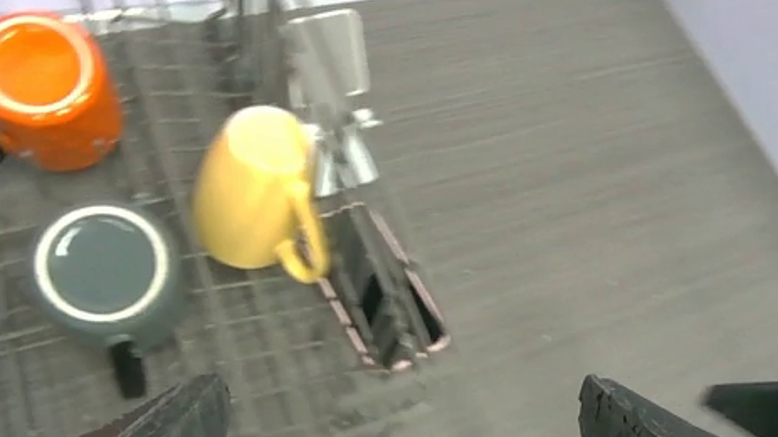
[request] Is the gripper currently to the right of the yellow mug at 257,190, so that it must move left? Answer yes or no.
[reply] Yes.
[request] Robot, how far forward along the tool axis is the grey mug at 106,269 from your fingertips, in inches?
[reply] 7.3
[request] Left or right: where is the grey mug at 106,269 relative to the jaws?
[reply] left
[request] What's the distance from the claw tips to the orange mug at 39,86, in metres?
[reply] 0.423
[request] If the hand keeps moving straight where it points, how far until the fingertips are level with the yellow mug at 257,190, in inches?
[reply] 9.9
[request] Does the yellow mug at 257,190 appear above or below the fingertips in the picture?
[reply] Above.
